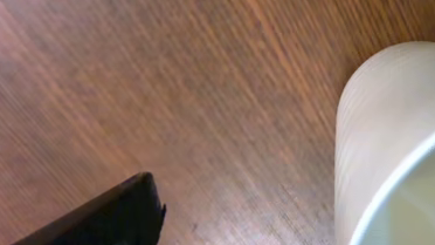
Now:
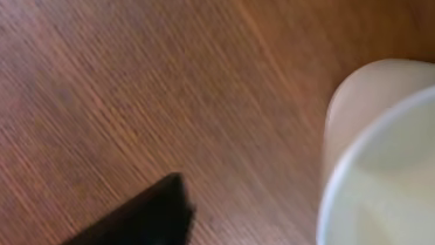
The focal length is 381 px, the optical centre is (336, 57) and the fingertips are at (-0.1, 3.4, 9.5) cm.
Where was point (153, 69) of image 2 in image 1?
[123, 47]
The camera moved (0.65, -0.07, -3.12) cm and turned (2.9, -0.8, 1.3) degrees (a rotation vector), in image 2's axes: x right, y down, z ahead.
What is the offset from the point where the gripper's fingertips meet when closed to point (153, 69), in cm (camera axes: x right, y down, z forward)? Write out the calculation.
Match in image 1: (123, 47)
Lens distortion: small
With the camera's turn undone = (123, 47) rotated by (-2.9, 0.8, -1.3) degrees = (130, 71)
Parallax in x = 130 - 153 = -23 px
Pixels from centre = 130 - 336 = -206 px
Depth = (focal length · move right - pixels from centre · move ahead) / parallax = (381 · 0.65 - (-206) · (-3.12)) / (-23) = (247.65 - 642.72) / (-23) = -395.07 / (-23) = 17.2 cm
Right of the camera = (x - centre x) · depth / focal length = (153 - 336) · 17.2 / 381 = -8.3 cm
Down from the camera = (y - centre y) · depth / focal length = (69 - 57) · 17.2 / 381 = 0.5 cm
Offset = (right, down, depth) - fingertips = (-8.3, 0.5, 17.2) - (-0.1, 3.4, 9.5) = (-8.2, -2.9, 7.7) cm
Would closing now pinch that exact spot? no
